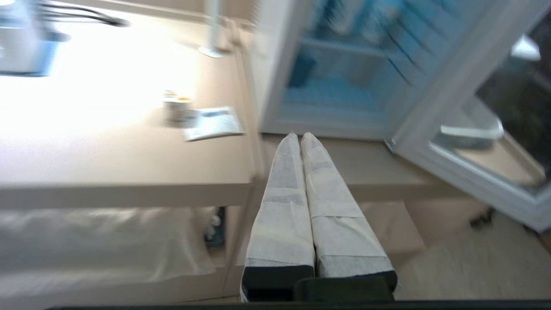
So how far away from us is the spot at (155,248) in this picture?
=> 0.841 meters
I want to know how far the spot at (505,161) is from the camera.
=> 0.838 meters
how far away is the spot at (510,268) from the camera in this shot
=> 1.713 meters
